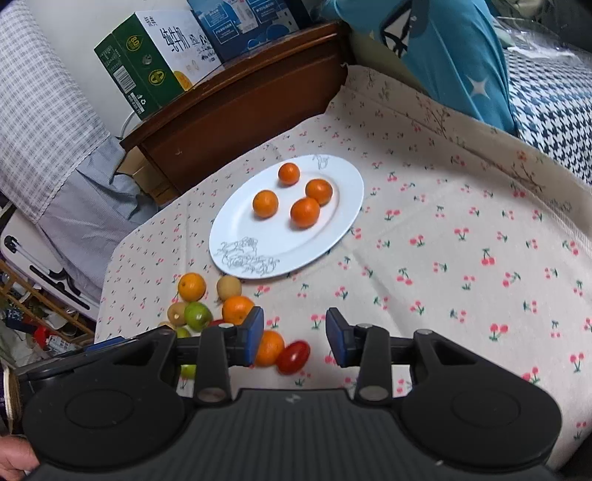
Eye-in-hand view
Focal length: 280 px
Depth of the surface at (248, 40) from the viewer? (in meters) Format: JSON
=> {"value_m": 0.541}
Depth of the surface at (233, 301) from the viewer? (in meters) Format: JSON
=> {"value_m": 0.245}
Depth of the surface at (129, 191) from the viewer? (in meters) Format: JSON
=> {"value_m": 0.656}
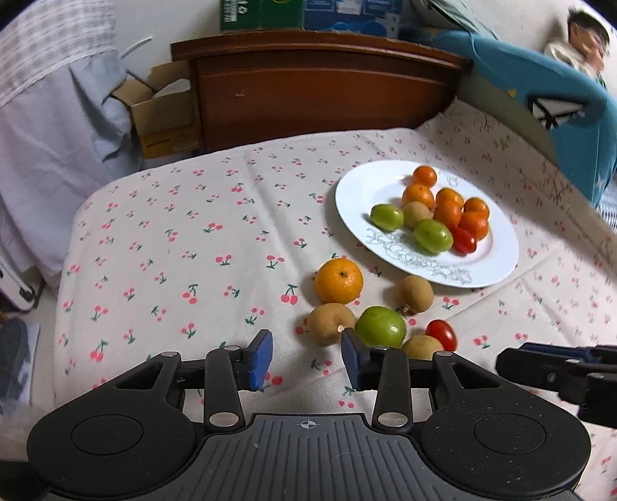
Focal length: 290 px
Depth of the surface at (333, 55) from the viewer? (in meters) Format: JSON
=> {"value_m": 0.342}
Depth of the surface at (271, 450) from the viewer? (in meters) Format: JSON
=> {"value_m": 0.051}
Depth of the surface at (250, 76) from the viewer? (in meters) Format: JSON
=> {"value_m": 0.345}
